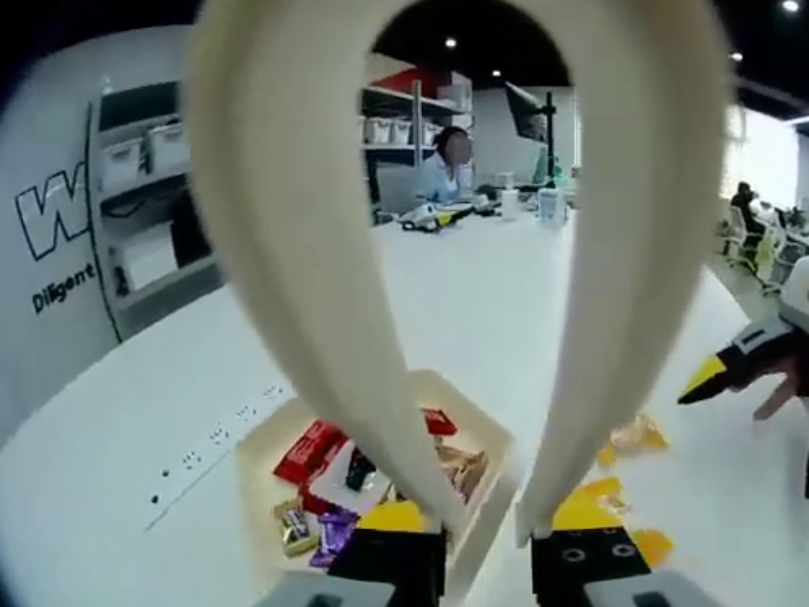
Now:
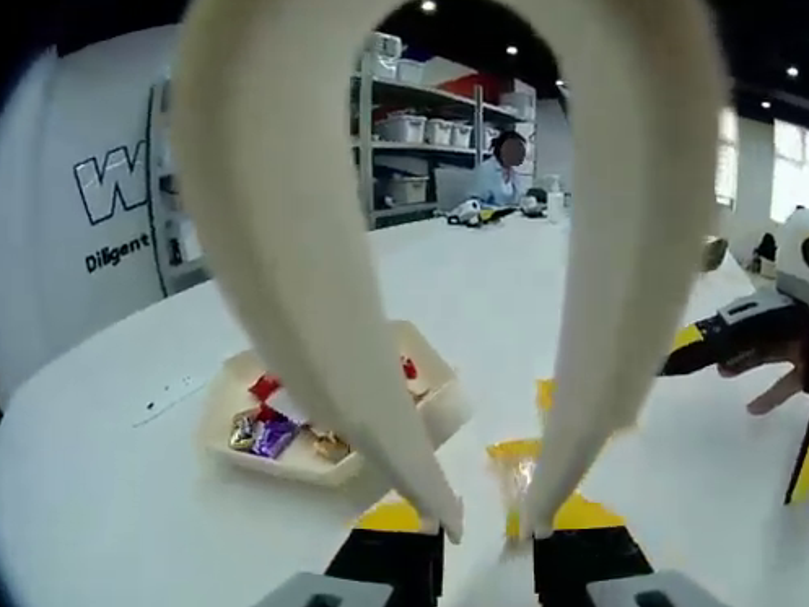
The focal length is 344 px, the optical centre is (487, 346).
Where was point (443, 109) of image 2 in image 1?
[380, 106]
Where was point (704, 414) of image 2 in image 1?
[715, 426]
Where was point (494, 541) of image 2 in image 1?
hidden
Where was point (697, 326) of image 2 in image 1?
[718, 356]
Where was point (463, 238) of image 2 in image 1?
[423, 244]
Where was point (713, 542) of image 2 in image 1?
[749, 537]
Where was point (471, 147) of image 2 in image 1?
[410, 143]
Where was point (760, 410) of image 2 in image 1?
[763, 416]
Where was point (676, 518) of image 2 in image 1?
[719, 524]
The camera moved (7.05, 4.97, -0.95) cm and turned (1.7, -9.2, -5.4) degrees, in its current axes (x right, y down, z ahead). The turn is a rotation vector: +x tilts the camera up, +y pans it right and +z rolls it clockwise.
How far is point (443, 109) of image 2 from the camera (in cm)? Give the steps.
Match in image 1: (380, 106)
Lens distortion: too large to triangulate
Depth by eye ~ 290.7 cm
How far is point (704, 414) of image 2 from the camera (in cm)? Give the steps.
Match in image 1: (715, 426)
Lens distortion: too large to triangulate
Depth by eye ~ 23.8 cm
